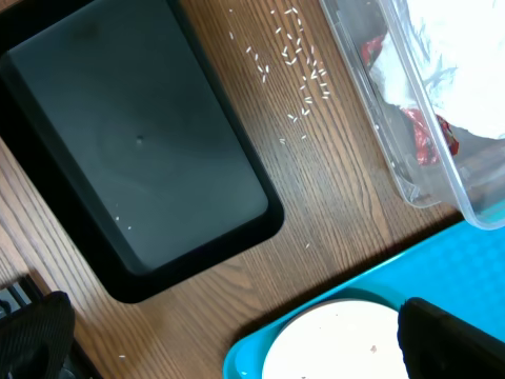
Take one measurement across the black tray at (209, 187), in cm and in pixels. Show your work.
True size ≈ 19.0 cm
Edges: (31, 178), (218, 81)
Size in the image = √((218 − 31)² + (178 − 81)²) = 211 px
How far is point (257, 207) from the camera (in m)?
0.35
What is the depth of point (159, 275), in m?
0.36
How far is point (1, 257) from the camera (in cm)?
35.1
